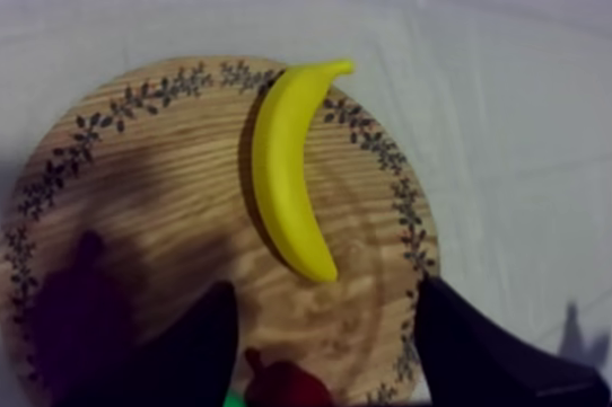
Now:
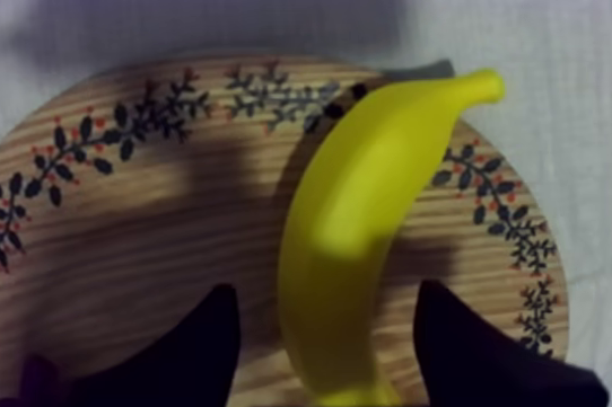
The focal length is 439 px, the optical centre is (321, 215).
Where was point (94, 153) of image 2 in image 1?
[148, 103]
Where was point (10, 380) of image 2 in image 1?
[58, 267]
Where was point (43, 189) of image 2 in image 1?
[113, 122]
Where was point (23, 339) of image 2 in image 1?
[78, 230]
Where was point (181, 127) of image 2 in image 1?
[196, 91]
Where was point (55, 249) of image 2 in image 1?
[115, 160]
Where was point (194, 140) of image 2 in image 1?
[203, 97]
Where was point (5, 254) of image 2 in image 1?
[77, 164]
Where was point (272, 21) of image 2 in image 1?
[236, 45]
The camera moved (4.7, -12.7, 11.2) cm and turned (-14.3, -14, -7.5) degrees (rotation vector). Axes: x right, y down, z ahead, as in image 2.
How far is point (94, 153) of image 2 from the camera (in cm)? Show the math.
Same point in image 1: (148, 103)
Lens distortion: too large to triangulate
Depth by eye ≈ 14.1 cm
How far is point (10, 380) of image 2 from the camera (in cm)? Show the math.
Same point in image 1: (58, 267)
Lens distortion: too large to triangulate
Depth by eye ≈ 15.8 cm
